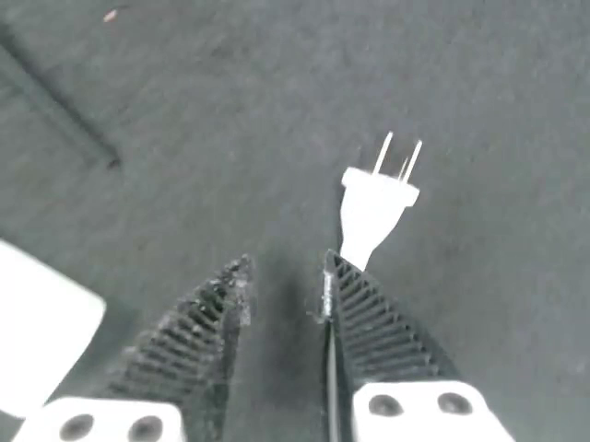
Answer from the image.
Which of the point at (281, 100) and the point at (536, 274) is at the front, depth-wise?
the point at (281, 100)

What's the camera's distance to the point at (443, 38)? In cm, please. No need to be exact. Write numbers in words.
fourteen centimetres

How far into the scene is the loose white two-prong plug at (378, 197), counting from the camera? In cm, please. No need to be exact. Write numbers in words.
fifteen centimetres

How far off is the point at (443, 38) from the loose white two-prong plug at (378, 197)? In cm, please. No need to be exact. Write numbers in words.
six centimetres

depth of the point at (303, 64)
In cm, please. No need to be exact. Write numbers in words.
thirteen centimetres

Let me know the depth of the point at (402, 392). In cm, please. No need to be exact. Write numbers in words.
eight centimetres

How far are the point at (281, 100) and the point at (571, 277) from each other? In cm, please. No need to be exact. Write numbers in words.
fifteen centimetres

